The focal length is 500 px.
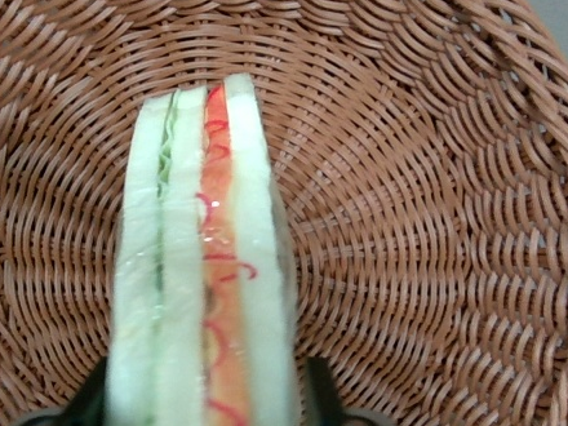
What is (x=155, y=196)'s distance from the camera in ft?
0.53

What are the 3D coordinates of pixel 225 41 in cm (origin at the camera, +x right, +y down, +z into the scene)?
(-2.6, -7.4, 21.5)

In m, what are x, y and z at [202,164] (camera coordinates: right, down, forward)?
(-0.027, -0.016, 0.165)

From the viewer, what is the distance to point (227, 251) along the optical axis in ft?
0.49

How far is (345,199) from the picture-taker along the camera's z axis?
225 mm

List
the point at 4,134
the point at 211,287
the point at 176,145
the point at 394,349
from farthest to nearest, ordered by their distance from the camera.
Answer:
the point at 394,349 → the point at 4,134 → the point at 176,145 → the point at 211,287

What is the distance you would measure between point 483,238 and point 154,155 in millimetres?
145

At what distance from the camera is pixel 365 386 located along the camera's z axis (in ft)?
0.78

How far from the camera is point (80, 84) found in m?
0.21

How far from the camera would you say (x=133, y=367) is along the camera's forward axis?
0.13m

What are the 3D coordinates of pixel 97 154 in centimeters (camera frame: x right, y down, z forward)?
(-8.4, -2.6, 22.1)

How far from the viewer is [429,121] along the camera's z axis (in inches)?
8.72

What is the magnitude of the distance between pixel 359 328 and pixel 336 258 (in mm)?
35

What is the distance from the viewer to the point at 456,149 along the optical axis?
22.0cm

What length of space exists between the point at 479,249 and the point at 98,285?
173mm

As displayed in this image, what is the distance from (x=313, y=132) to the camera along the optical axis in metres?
0.22

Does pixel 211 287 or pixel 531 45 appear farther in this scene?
pixel 531 45

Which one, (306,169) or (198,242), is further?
(306,169)

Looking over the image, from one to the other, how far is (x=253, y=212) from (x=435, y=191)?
0.335 feet

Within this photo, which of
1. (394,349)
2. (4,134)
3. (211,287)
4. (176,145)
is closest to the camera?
(211,287)

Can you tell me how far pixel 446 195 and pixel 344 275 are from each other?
57 millimetres

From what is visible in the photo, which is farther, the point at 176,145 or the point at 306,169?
the point at 306,169

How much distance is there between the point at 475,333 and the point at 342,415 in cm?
12.8
